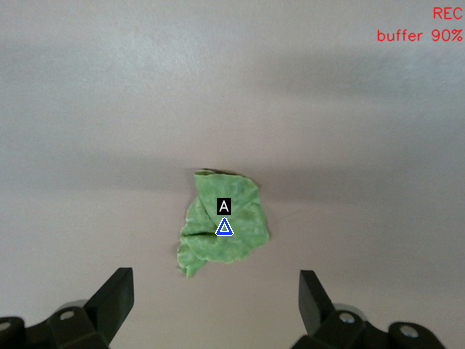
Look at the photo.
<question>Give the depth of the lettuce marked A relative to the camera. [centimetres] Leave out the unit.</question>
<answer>28.4</answer>
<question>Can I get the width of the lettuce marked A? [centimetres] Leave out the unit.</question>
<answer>8.5</answer>
